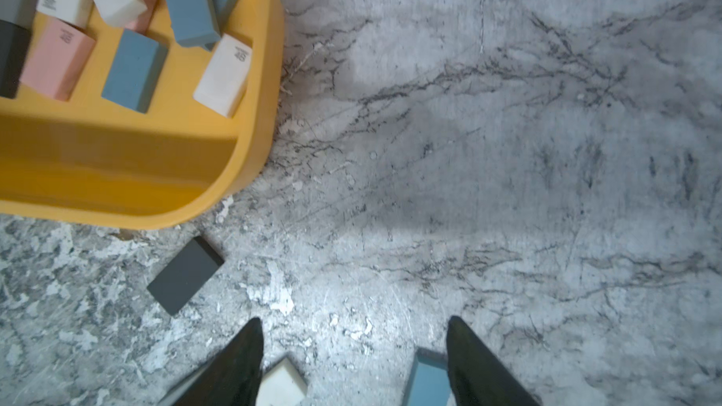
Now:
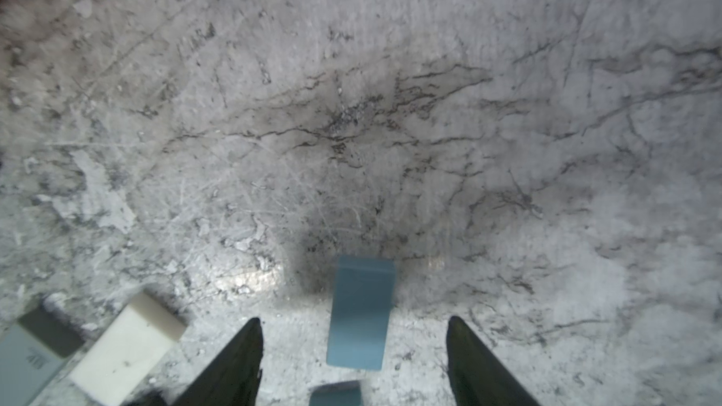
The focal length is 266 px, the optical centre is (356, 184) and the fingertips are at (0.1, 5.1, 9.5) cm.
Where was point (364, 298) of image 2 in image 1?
[432, 388]
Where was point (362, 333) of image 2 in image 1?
out of view
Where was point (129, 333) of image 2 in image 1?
[278, 385]
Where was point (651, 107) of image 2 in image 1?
[619, 291]
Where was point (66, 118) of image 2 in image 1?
[270, 241]
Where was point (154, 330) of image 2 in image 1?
[295, 386]
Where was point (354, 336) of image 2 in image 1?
out of view
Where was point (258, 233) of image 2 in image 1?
[367, 330]
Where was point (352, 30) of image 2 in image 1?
[443, 219]
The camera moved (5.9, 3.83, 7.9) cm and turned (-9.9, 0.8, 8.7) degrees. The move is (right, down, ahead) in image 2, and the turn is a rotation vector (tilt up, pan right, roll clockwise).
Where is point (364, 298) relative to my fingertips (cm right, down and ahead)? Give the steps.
In image 1: (432, 388)
Lens distortion: small
Without the rotation = (432, 388) rotated by (9.9, -0.8, -8.7) degrees = (444, 311)
Shift in x = 444 − 364 = 80 px
Pixels from centre = 444 − 356 = 88 px
Depth = (focal length × move right − pixels from centre × move ahead) ÷ shift = (266 × 5.9 − 88 × 7.9) ÷ 80 = (1569.4 − 695.2) ÷ 80 = 874.2 ÷ 80 = 10.9 cm
Right of the camera ≈ 0.4 cm
Down from the camera ≈ 4.4 cm
From the fingertips = (right, down, depth) − fingertips = (0.4, 4.4, 10.9) − (0.1, 5.1, 9.5) = (0.3, -0.7, 1.4) cm
Between the fingers? no
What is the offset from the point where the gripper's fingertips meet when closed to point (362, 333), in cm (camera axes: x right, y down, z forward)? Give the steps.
In image 1: out of view, so can't triangulate
Depth by eye ≈ 11.3 cm
Right of the camera ≈ 0.3 cm
Down from the camera ≈ 5.9 cm
From the fingertips = (right, down, depth) − fingertips = (0.3, 5.9, 11.3) − (0.1, 5.1, 9.5) = (0.2, 0.8, 1.8) cm
Between the fingers? maybe
